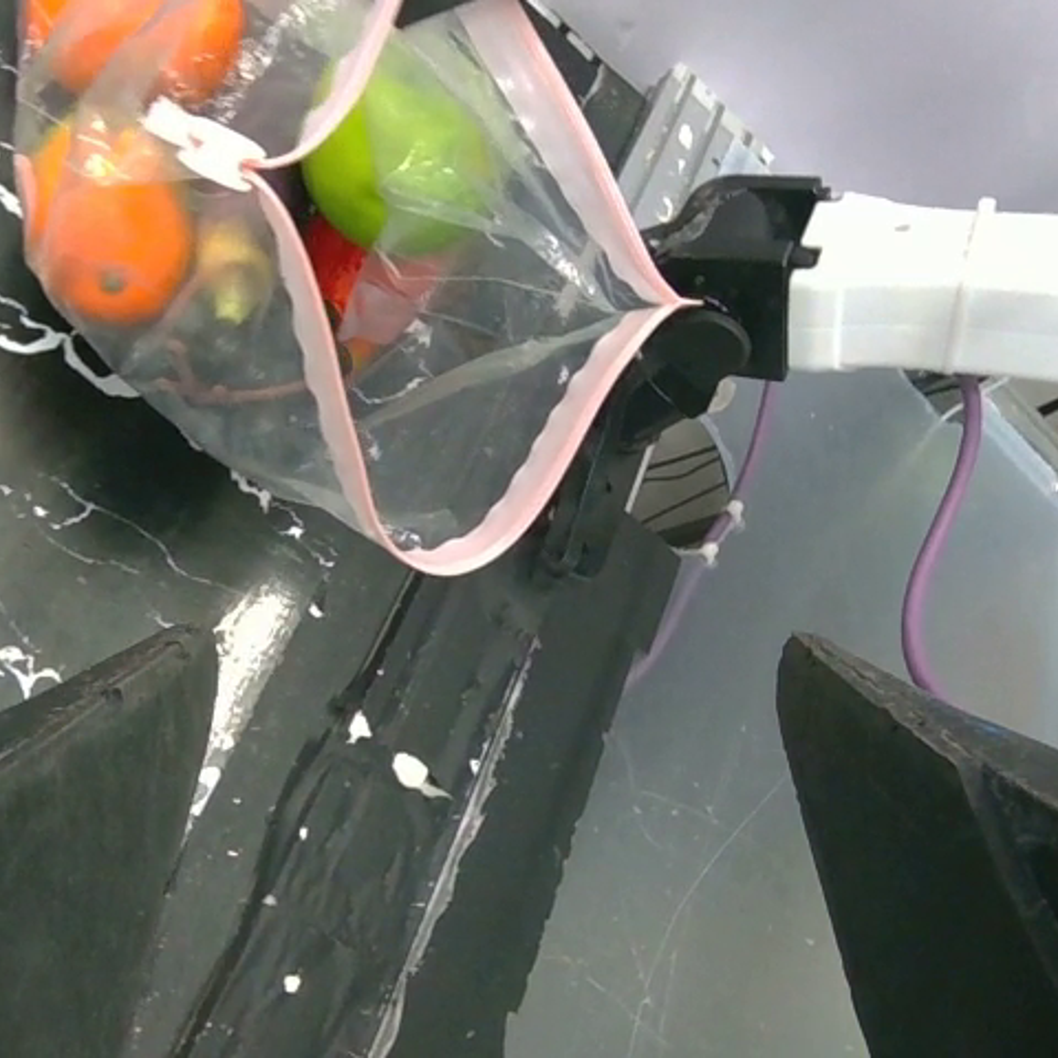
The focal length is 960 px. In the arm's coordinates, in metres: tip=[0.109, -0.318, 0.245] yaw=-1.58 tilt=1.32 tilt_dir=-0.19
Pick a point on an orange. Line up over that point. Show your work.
Orange: at (106, 208)
Where the gripper would land: (114, 797)
Offset right in the picture ≈ -0.050 m
Offset up in the picture ≈ 0.154 m
Picture right, in the arm's axes = (cos(yaw), sin(yaw)) = (cos(-1.58), sin(-1.58)) = (-0.009, -1.000)
Picture up, in the arm's axes = (-sin(yaw), cos(yaw)) = (1.000, -0.009)
Move = offset right · picture right + offset up · picture up = -0.050 · (-0.009, -1.000) + 0.154 · (1.000, -0.009) = (0.154, 0.049) m
Target = tip + move = (0.109, -0.318) + (0.154, 0.049) = (0.263, -0.269) m
Length of the move = √(0.154² + 0.049²) = 0.162 m
Lined up already (within 0.02 m)? 0.162 ≥ 0.02, so no
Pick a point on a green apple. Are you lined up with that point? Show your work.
Green apple: at (397, 175)
Where the gripper would land: (114, 797)
Offset right in the picture ≈ 0.029 m
Offset up in the picture ≈ 0.187 m
Picture right, in the arm's axes = (cos(yaw), sin(yaw)) = (cos(-1.58), sin(-1.58)) = (-0.009, -1.000)
Picture up, in the arm's axes = (-sin(yaw), cos(yaw)) = (1.000, -0.009)
Move = offset right · picture right + offset up · picture up = 0.029 · (-0.009, -1.000) + 0.187 · (1.000, -0.009) = (0.187, -0.031) m
Target = tip + move = (0.109, -0.318) + (0.187, -0.031) = (0.296, -0.349) m
Length of the move = √(0.187² + (-0.031)²) = 0.190 m
Lined up (within 0.02 m)? 0.190 ≥ 0.02, so no
